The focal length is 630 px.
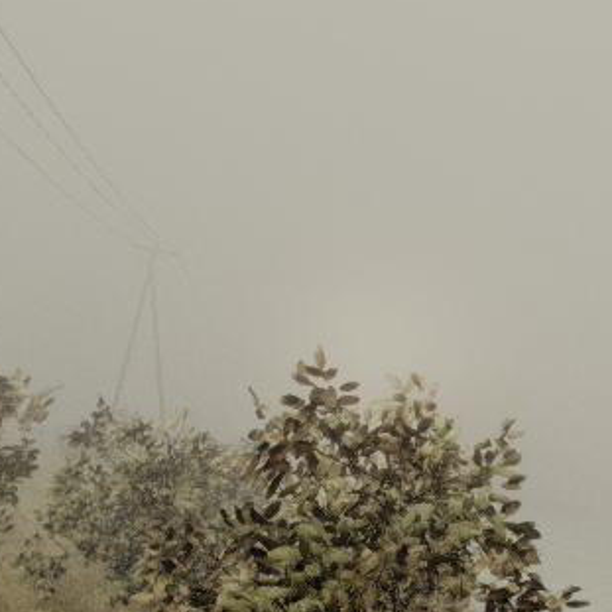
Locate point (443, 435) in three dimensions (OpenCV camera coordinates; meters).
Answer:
(1.15, 1.12, 5.13)

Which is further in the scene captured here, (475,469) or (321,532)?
(475,469)

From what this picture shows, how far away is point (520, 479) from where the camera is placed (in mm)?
4320

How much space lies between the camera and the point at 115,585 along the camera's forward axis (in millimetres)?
8105

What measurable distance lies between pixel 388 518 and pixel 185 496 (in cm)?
494

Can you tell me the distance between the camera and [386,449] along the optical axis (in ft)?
15.9

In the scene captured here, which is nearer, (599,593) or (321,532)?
(321,532)

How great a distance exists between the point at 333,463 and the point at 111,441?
5760mm

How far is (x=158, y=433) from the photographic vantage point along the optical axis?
911 centimetres

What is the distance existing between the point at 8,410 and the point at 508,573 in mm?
7267

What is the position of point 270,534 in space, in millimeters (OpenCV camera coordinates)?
(-283, 1901, 4976)

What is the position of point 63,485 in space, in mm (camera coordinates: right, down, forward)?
(-3582, 2738, 9190)

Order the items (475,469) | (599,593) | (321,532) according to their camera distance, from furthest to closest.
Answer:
1. (599,593)
2. (475,469)
3. (321,532)

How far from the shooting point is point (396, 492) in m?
4.69

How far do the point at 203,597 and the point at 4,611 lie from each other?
4381 millimetres

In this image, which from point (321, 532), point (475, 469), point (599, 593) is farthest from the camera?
point (599, 593)

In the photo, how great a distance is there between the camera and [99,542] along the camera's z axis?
8593mm
